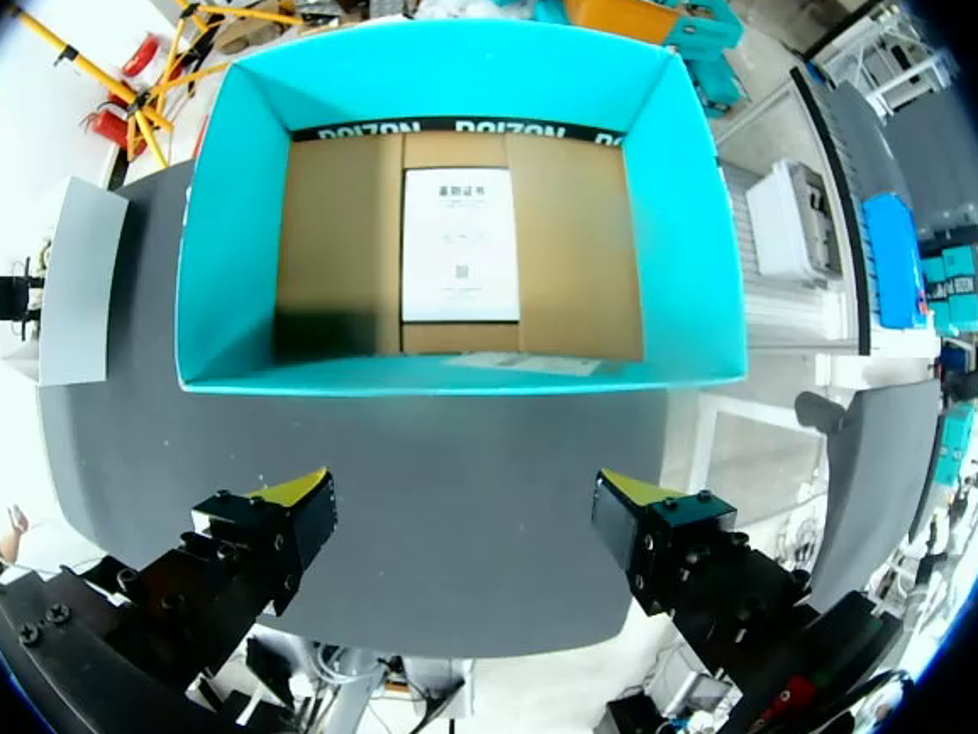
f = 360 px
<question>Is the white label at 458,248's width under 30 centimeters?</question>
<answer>yep</answer>
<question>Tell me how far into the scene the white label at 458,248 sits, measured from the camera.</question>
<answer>34.7 centimeters</answer>
